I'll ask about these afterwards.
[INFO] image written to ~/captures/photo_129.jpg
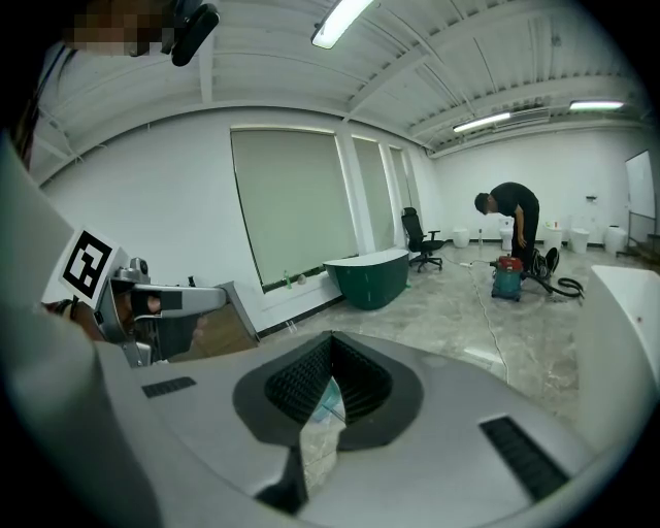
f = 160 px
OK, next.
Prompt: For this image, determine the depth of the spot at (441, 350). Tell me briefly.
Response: Close to 99 centimetres.

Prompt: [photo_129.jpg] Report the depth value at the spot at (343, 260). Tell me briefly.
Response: Somewhere near 221 centimetres.

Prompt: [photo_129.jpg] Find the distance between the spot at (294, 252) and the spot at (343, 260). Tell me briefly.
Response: Close to 70 centimetres.

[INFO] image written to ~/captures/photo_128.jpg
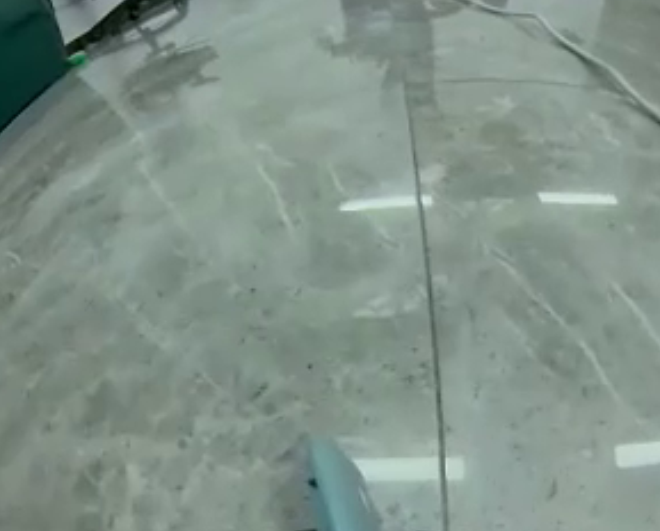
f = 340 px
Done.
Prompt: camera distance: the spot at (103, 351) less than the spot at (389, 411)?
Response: No

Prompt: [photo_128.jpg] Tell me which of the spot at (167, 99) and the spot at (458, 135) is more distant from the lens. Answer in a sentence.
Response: The spot at (167, 99) is the farther one.

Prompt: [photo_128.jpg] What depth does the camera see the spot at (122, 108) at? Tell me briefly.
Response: Maybe 48 centimetres.

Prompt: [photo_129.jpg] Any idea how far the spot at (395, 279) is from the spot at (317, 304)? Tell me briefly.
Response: ~107 centimetres

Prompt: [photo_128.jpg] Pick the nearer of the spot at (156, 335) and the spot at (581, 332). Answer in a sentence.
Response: The spot at (581, 332) is closer to the camera.

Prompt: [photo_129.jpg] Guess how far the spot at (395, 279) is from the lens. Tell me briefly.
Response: Approximately 186 centimetres.

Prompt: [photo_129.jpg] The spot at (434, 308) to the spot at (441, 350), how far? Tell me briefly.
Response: 66 centimetres

